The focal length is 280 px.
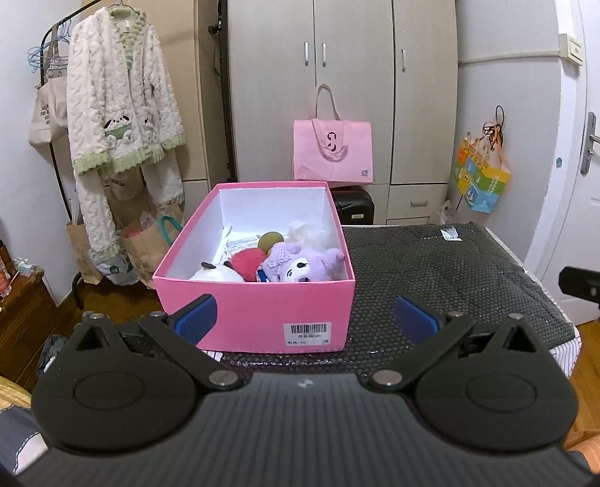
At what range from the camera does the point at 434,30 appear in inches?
37.56

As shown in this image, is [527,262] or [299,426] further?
[527,262]

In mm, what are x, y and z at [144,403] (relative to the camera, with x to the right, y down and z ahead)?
(-34, 37, 44)

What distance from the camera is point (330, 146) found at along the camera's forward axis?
1.080 m

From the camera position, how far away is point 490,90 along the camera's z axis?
88.4 cm

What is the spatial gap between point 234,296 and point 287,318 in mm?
58

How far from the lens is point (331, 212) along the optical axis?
421mm

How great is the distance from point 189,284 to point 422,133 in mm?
1270

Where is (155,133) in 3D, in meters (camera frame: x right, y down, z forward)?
(-0.617, -0.406, 0.997)

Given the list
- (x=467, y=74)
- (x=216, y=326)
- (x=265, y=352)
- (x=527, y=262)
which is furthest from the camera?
(x=467, y=74)

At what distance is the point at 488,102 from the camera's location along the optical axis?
2.991ft

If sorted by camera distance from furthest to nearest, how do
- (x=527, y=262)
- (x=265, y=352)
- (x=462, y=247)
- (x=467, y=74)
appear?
(x=467, y=74) > (x=527, y=262) > (x=462, y=247) > (x=265, y=352)

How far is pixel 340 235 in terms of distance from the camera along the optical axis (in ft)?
1.137

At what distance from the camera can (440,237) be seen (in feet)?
1.787

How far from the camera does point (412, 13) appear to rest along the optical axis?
91.1 cm

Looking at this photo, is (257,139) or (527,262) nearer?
(527,262)

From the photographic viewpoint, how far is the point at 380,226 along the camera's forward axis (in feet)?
1.937

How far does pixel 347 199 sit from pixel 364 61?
61.4 cm

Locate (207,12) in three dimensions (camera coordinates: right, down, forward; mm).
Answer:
(-482, -1096, 1022)

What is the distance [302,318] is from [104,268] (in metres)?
1.255

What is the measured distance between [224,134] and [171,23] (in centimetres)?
68.4

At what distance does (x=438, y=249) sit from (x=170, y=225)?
1079mm

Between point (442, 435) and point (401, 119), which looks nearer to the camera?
point (442, 435)
